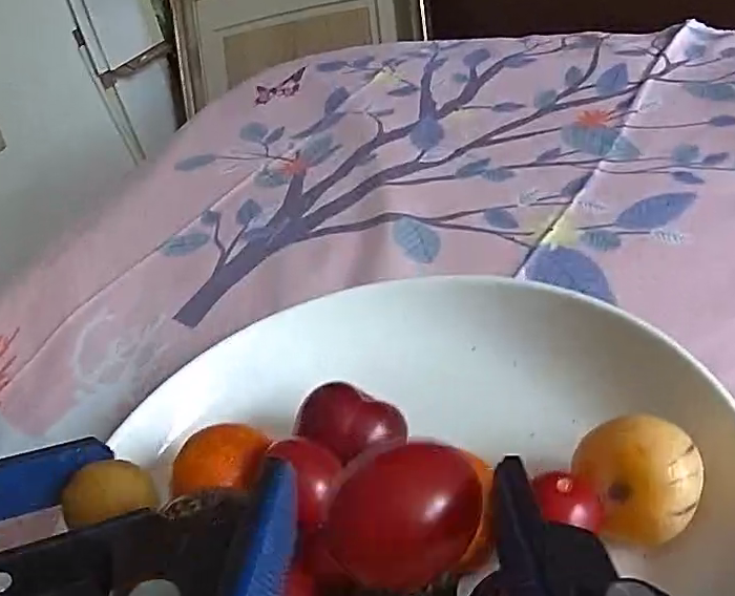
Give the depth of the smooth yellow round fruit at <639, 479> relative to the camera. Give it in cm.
17.1 centimeters.
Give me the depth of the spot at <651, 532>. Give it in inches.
6.7 inches.
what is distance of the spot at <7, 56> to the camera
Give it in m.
1.173 meters.
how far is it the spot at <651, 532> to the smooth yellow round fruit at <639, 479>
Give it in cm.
1.8 centimeters.
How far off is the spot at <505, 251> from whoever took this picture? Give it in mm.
346 millimeters.
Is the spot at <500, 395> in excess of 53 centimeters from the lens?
No.
